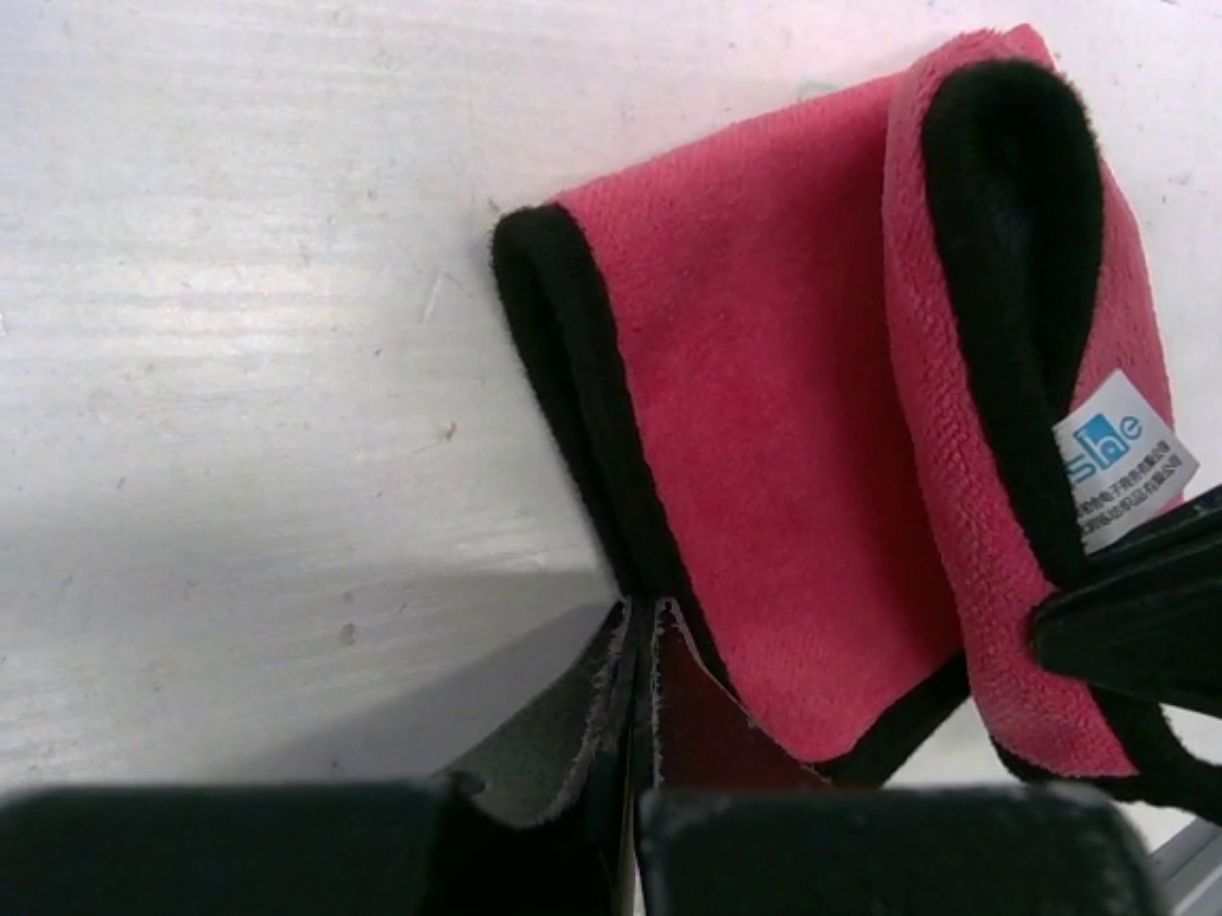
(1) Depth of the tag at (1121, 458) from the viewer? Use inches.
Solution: 4.9 inches.
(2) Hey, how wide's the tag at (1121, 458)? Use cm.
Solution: It's about 1.7 centimeters across.
